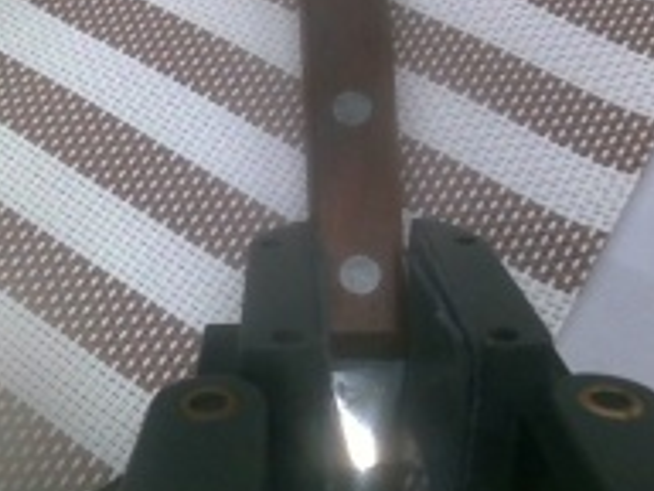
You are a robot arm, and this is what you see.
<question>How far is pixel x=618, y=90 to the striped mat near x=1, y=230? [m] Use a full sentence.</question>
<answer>A straight line from pixel x=618, y=90 to the striped mat near x=1, y=230 would be 0.102 m long.</answer>
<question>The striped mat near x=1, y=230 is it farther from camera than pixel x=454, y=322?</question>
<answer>yes</answer>
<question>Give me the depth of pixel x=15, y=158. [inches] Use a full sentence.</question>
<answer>From the lens, pixel x=15, y=158 is about 4.8 in away.</answer>
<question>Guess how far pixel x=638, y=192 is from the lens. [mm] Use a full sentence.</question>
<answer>The z-distance from the camera to pixel x=638, y=192 is 116 mm.</answer>
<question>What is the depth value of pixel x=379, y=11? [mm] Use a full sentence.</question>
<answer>The distance from the camera to pixel x=379, y=11 is 103 mm.</answer>
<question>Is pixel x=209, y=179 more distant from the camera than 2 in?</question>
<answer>yes</answer>
